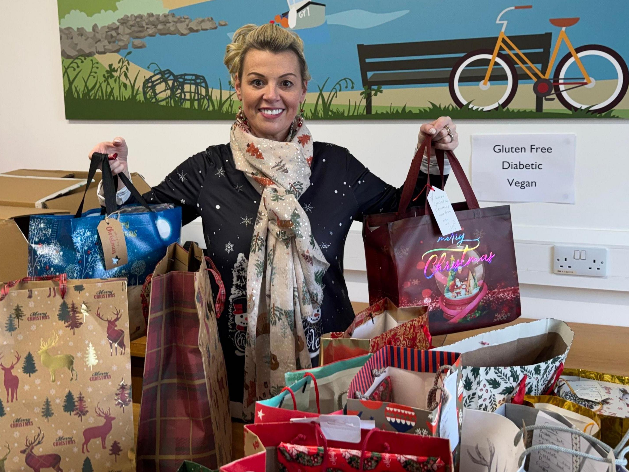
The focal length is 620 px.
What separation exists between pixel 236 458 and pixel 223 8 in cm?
160

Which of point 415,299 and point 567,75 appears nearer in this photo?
point 415,299

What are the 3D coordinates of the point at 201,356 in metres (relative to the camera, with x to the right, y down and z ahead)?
(-0.19, 0.21, 1.05)

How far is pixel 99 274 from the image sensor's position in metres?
1.18

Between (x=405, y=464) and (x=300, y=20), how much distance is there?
1.70 metres

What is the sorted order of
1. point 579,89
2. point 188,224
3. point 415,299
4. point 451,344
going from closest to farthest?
point 451,344, point 415,299, point 579,89, point 188,224

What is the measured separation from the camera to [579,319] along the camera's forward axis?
198cm

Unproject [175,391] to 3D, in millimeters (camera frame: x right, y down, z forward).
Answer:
(-240, 268, 1059)

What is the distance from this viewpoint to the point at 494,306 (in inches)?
53.7

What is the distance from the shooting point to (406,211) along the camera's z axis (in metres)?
1.30

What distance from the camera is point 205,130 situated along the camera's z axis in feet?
7.54

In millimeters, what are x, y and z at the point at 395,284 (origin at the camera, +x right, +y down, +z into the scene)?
(163, 97, 1252)

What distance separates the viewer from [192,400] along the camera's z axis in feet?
3.45

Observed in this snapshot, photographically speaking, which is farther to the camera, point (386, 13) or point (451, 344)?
point (386, 13)

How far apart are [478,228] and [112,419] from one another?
2.68 feet

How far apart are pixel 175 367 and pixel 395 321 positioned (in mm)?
389

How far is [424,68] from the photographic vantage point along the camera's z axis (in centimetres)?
200

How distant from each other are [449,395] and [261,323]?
61cm

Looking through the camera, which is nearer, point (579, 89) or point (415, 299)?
point (415, 299)

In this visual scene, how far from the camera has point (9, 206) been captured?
1.64m

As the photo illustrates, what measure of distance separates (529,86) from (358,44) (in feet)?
1.83

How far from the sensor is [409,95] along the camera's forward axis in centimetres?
203

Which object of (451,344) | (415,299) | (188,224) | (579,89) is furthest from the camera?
(188,224)
